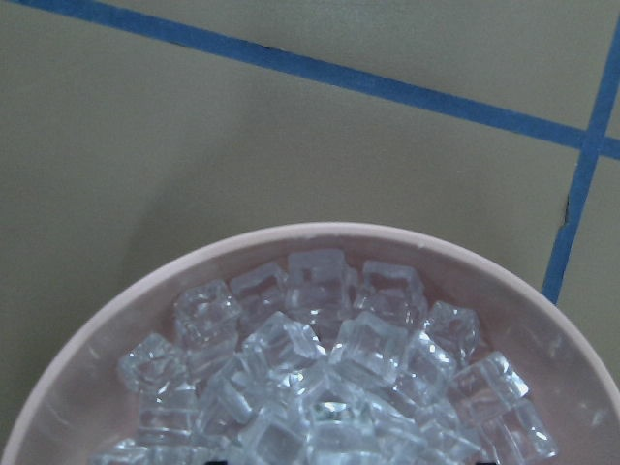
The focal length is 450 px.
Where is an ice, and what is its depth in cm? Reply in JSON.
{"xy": [390, 293], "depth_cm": 17.9}
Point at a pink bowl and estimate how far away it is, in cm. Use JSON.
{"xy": [78, 409], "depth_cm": 15.2}
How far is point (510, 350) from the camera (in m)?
0.176
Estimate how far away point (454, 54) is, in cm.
22.1
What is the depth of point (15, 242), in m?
0.218
